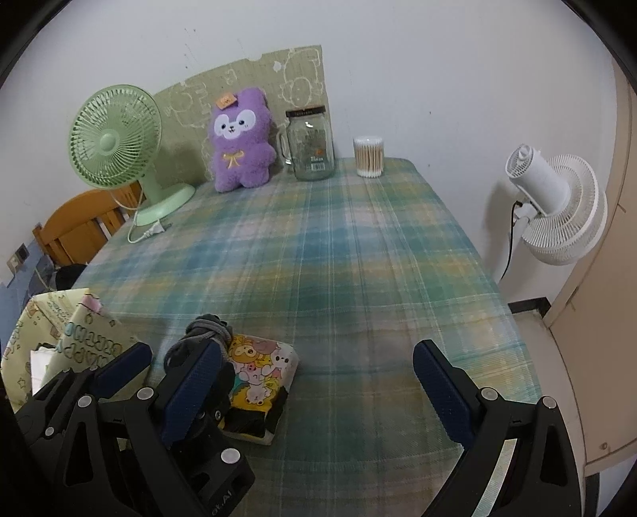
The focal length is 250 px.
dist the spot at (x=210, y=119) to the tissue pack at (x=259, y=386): 22.5in.
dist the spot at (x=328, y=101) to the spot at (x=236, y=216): 12.6in.
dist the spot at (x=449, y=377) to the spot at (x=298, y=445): 4.5in.
